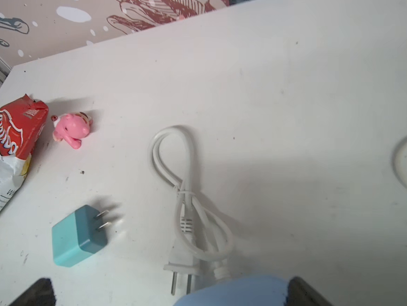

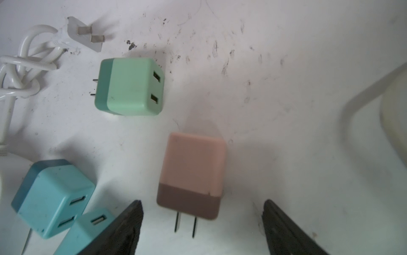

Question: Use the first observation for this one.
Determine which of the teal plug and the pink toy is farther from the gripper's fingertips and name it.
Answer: The pink toy

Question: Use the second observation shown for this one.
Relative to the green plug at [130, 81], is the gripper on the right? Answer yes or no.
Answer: Yes

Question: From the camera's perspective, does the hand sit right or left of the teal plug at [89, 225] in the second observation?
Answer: Right

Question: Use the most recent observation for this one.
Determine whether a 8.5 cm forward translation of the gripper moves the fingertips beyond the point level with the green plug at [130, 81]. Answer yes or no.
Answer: Yes

